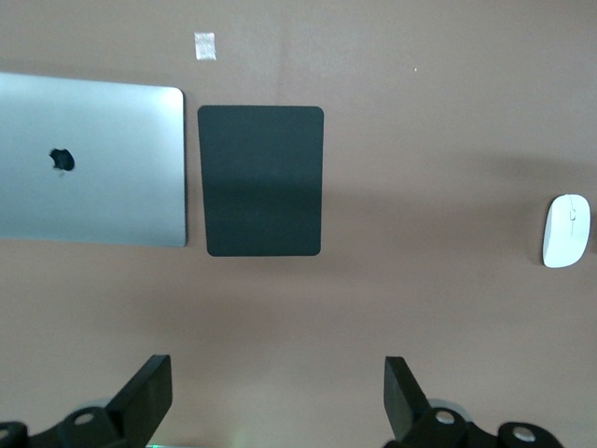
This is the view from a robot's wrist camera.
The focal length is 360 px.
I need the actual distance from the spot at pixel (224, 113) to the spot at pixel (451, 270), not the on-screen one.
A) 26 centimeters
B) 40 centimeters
B
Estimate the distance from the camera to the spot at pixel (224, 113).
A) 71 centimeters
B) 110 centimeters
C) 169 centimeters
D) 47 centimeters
D
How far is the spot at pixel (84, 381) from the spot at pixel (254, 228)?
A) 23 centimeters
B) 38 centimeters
B
